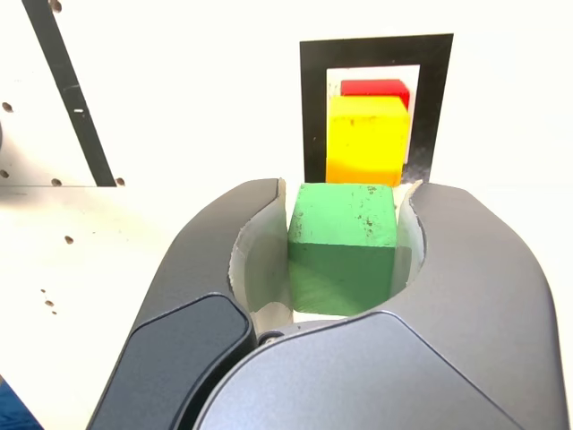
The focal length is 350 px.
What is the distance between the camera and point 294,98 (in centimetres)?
25.3

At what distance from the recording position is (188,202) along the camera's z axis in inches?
12.30

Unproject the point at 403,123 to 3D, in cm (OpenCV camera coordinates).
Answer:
(5.8, -4.5, 16.9)

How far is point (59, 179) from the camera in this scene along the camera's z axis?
31.7 cm

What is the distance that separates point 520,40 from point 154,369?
0.268 meters

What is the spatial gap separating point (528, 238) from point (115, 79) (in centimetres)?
35.4

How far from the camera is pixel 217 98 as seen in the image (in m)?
0.260

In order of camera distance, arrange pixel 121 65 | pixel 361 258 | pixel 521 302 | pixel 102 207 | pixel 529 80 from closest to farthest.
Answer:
1. pixel 521 302
2. pixel 361 258
3. pixel 529 80
4. pixel 121 65
5. pixel 102 207

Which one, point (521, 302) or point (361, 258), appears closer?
point (521, 302)

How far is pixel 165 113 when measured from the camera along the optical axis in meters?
0.271

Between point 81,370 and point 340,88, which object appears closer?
point 340,88

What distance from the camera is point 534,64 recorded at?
22.2cm

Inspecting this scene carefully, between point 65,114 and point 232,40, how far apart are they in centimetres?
15.3

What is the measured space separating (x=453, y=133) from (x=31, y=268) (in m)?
0.443

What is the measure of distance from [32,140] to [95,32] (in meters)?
0.118

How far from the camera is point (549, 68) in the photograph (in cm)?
22.2

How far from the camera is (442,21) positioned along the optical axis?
216 millimetres

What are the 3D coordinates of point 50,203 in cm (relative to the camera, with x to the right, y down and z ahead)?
(-22.5, -1.1, 33.4)

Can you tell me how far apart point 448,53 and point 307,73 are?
0.304 ft

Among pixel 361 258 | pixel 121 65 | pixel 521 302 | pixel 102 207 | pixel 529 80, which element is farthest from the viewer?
pixel 102 207

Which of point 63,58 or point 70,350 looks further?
point 70,350

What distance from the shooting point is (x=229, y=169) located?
290 millimetres

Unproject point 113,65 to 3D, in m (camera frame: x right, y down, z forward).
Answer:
(-0.126, -0.111, 0.256)
